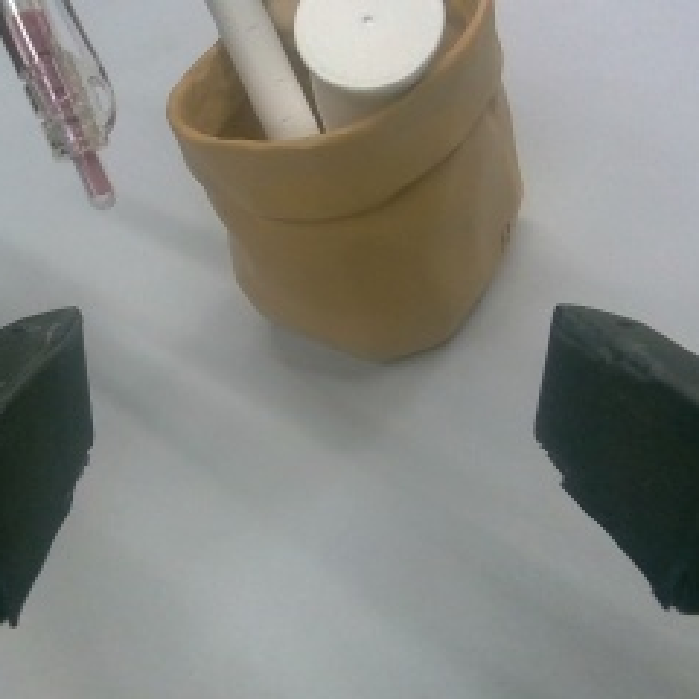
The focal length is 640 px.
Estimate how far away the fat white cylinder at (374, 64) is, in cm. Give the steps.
Real size ≈ 2.1 cm
Edges: (307, 64), (426, 64)
Size in pixels = 426 - 307 = 119 px
Distance from the camera = focal length × real size / size in pixels = 640 × 2.1 / 119 = 11.3 cm
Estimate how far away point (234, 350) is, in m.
0.197
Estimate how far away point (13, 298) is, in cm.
24.8
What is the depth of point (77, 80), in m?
0.123
